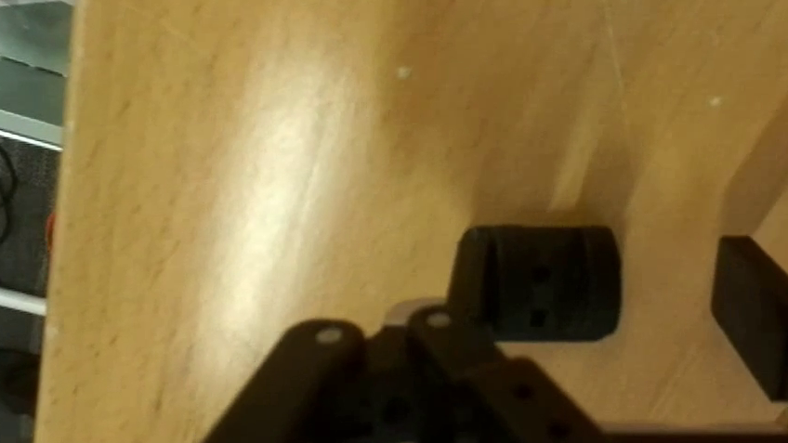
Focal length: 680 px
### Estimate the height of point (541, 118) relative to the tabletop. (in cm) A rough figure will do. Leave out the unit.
0

